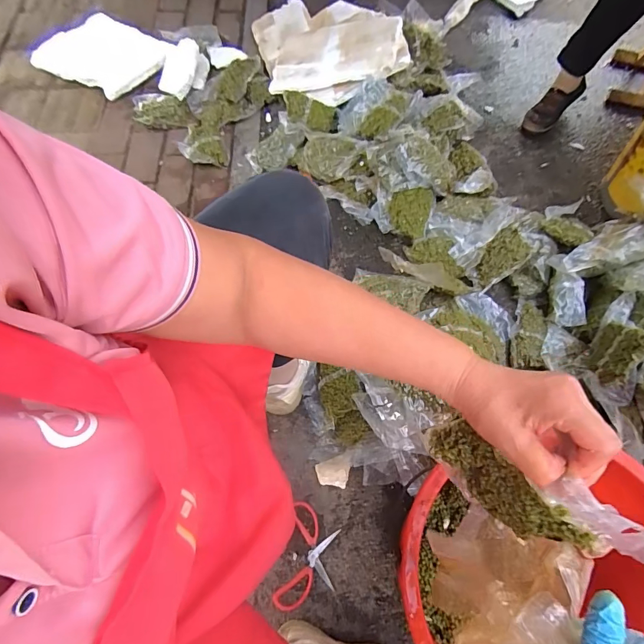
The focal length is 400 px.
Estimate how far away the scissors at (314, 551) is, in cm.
76.9
